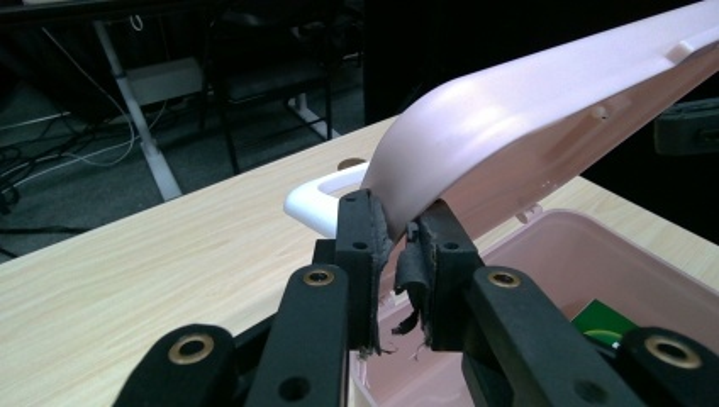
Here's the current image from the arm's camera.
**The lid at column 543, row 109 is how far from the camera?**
0.094 m.

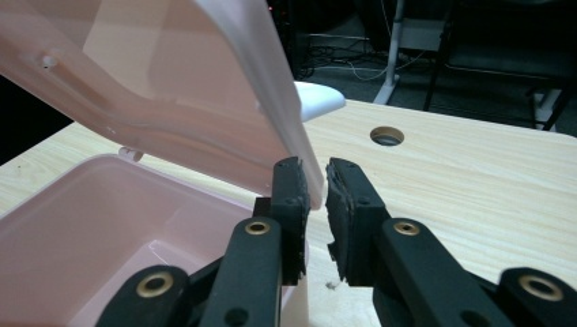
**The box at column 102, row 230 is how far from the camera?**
0.284 m.

